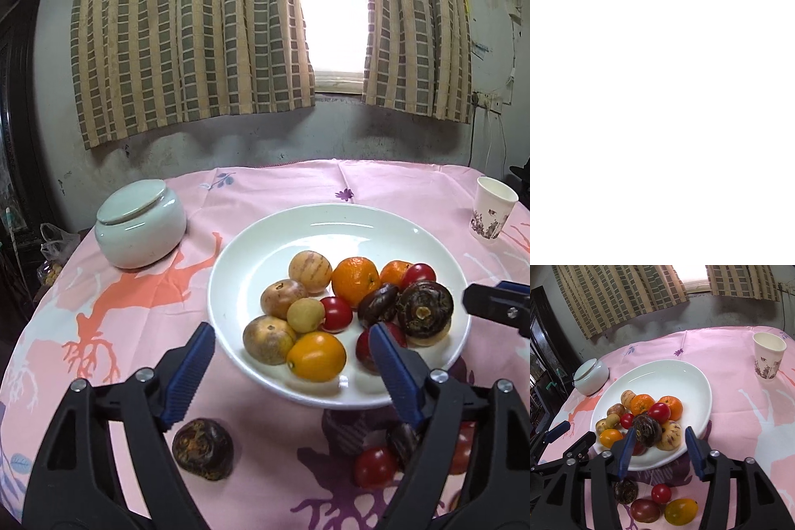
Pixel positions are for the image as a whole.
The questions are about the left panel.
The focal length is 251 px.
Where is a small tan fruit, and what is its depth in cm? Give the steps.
Pixel: (305, 314)
Edges: (287, 320), (324, 310)
Size in the image = sqrt((324 - 287)**2 + (320 - 310)**2) = 38 px
Actual size ~ 2.9 cm
Depth = focal length * actual size / size in the image = 251 * 2.9 / 38 = 19.2 cm
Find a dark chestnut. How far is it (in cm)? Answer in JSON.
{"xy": [425, 309], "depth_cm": 15.5}
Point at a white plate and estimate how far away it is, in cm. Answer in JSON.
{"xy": [246, 252], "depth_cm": 27.4}
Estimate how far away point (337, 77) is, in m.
0.73
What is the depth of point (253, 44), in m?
0.56
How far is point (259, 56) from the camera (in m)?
0.59
